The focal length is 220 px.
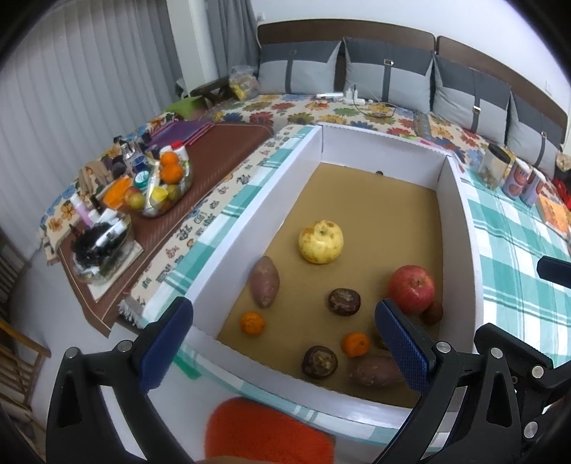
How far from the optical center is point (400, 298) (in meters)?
0.237

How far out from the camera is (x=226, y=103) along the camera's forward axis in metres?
1.246

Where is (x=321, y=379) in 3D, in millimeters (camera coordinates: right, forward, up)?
(46, 223, -173)

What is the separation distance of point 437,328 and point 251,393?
267 millimetres

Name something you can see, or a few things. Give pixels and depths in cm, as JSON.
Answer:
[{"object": "box", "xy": [378, 150], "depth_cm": 42.6}, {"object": "sweet potato", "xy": [375, 371], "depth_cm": 19.4}]

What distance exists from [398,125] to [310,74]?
0.668 metres

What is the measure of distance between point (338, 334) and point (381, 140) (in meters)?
0.388

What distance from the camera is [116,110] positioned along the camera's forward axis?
5.601 ft

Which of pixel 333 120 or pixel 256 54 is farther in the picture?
pixel 256 54

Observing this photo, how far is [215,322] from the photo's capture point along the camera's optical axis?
258mm

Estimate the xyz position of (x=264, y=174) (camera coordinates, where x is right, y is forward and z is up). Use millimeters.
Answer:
(-42, 502, 146)

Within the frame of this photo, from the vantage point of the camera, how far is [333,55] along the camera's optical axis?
1033 millimetres

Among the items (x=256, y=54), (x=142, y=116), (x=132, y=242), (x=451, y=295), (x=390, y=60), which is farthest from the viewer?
(x=142, y=116)

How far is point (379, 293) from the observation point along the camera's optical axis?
0.288 metres

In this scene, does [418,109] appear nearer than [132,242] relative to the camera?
No

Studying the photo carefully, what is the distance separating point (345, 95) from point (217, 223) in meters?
1.122

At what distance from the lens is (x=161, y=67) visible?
190.1cm

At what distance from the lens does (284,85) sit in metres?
1.190
